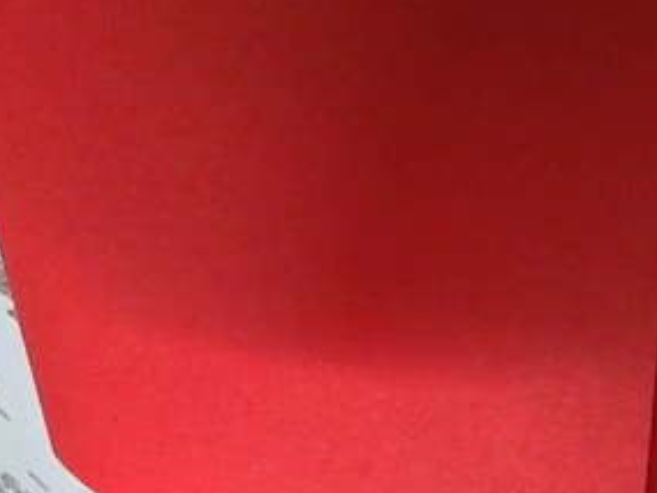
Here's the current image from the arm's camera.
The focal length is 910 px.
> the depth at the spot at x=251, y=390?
11.9 cm
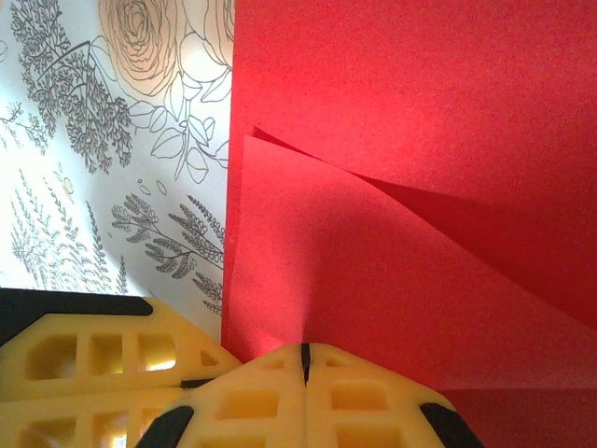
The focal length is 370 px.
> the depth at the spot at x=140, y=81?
10.5 cm
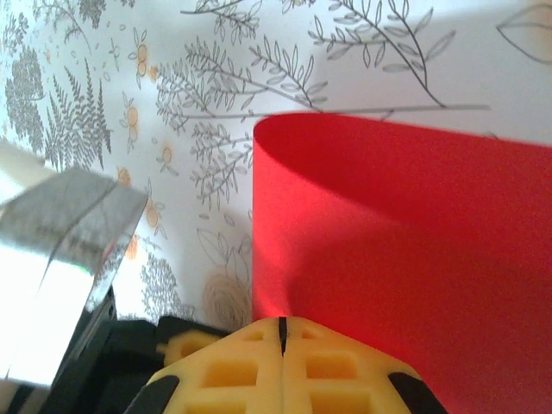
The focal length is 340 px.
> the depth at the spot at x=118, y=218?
8.1 cm
